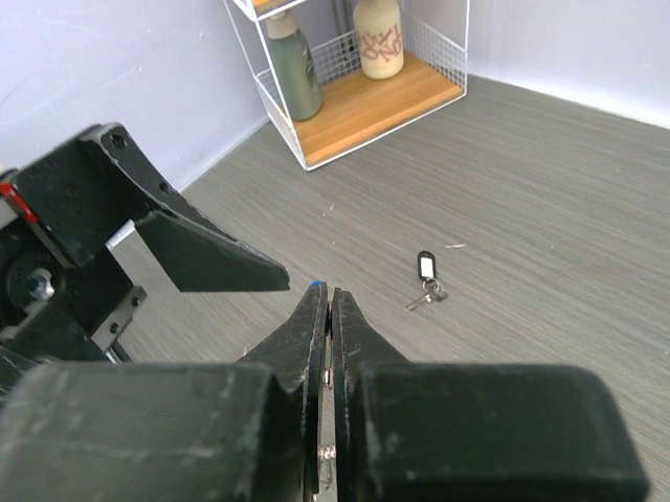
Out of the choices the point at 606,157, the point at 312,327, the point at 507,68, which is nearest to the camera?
the point at 312,327

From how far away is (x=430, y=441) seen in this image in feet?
0.11

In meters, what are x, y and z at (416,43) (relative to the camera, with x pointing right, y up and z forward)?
(0.148, 0.386, 0.758)

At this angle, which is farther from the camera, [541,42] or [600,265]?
[541,42]

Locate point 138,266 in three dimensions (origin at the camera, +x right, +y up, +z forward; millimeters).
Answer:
(-294, -23, 606)

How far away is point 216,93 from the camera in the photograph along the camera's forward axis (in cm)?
72.5

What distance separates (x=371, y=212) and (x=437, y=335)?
0.661ft

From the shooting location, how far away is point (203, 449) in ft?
0.11

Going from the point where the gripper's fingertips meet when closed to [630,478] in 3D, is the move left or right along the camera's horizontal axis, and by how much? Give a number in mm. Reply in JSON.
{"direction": "right", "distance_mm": 24}

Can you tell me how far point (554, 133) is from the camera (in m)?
0.59

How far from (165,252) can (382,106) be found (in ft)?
1.81

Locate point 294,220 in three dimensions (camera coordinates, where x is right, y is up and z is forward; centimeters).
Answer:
(-6.1, 4.4, 59.6)

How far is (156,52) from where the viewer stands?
2.050ft

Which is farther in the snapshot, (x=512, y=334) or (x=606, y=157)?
(x=606, y=157)

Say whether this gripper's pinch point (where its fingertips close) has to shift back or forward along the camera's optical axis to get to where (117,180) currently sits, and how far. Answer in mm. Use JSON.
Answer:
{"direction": "forward", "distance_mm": 56}

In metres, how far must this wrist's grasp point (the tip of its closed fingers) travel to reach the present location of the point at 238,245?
0.09

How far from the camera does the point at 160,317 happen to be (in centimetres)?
54.2

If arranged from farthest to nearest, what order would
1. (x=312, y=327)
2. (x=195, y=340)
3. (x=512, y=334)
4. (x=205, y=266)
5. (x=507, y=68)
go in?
(x=507, y=68) > (x=195, y=340) > (x=512, y=334) > (x=205, y=266) > (x=312, y=327)

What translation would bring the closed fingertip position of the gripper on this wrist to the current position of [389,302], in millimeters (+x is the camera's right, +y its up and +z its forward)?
(66, -44, 337)

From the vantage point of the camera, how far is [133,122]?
2.133ft

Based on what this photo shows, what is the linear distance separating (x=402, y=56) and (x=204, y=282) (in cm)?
64.0

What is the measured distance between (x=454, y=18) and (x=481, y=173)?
11.85 inches

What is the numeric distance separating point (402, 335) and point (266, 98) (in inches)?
18.66

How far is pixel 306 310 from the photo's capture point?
11.8 cm

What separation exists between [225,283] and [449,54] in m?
0.64

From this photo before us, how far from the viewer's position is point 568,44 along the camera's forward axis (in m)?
0.59
